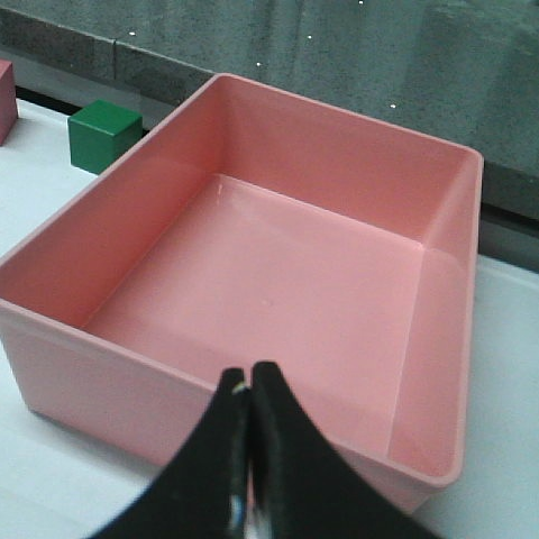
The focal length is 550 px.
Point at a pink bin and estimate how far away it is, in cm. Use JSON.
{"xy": [281, 227], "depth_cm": 49.9}
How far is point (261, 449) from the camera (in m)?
0.088
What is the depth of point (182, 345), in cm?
37.8
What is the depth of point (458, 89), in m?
0.587
